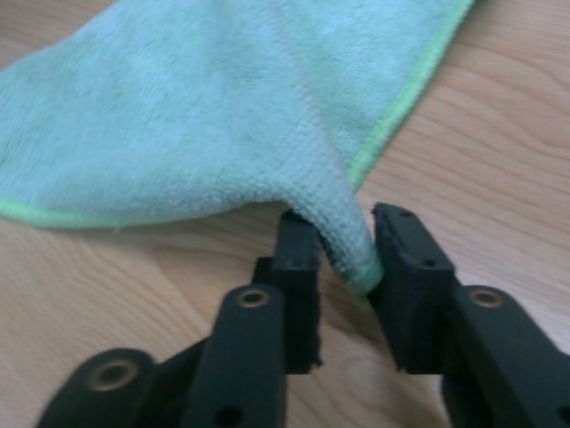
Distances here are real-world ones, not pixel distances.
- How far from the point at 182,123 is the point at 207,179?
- approx. 2.0 in
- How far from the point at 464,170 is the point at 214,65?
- approx. 3.9 in
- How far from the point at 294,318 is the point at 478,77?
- approx. 4.8 in
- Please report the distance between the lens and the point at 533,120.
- approx. 5.0 in
